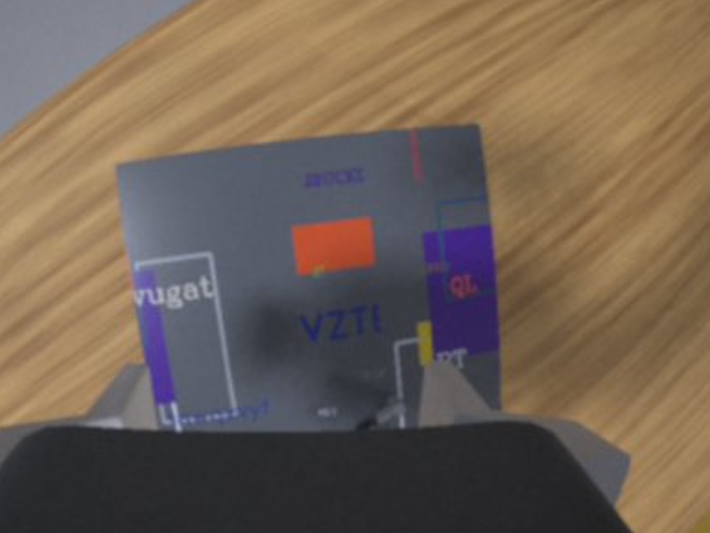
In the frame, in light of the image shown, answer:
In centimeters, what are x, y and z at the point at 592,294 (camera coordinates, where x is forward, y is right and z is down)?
(24.8, 12.1, 1.4)

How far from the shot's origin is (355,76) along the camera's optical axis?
21.3 cm

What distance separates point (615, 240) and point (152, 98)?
0.230m

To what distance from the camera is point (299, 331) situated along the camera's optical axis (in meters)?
0.196

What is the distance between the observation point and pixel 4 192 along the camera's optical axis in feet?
0.606

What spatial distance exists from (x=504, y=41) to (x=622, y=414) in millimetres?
206

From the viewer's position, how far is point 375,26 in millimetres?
212

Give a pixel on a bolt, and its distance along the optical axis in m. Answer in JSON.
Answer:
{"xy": [384, 414], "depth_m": 0.201}

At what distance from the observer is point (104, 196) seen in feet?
0.640

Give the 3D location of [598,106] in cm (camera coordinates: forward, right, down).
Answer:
(24.0, 12.6, -8.0)

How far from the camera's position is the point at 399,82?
21.7cm

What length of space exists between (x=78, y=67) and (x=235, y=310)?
0.961 meters

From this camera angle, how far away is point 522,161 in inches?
9.17

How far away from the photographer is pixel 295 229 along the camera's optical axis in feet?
0.631

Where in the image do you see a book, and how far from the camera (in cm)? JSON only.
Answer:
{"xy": [312, 277], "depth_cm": 19.5}
